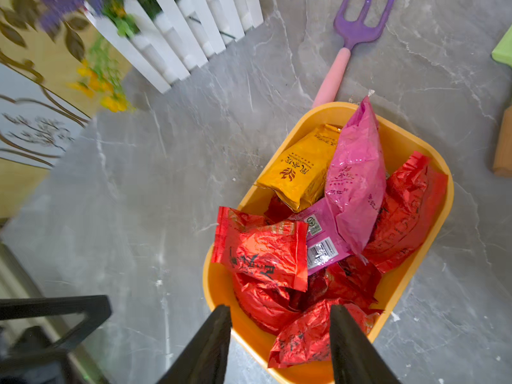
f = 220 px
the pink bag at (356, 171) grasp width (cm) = 4
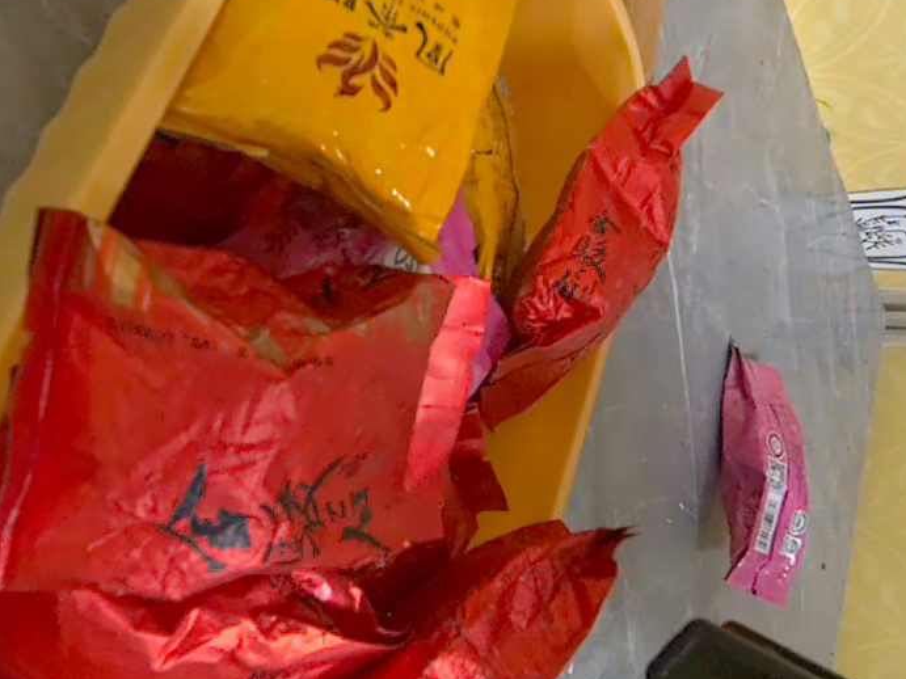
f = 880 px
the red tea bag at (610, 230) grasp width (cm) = 3
